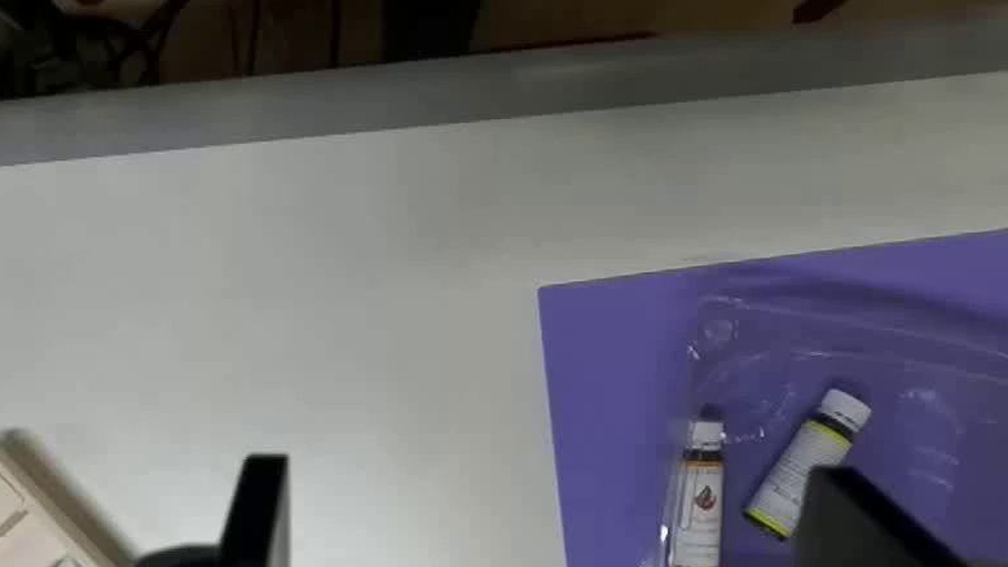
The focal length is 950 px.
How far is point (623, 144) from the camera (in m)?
0.479
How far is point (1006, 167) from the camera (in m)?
0.479
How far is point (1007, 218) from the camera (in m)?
0.481
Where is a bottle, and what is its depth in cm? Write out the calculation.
Pixel: (823, 442)
Edge pixels: (762, 529), (853, 397)
Size in the image = sqrt((853 - 762)^2 + (529 - 397)^2) = 160 px
Actual size ≈ 8.1 cm
Distance from the camera = focal length * actual size / size in the image = 950 * 8.1 / 160 = 48.1 cm
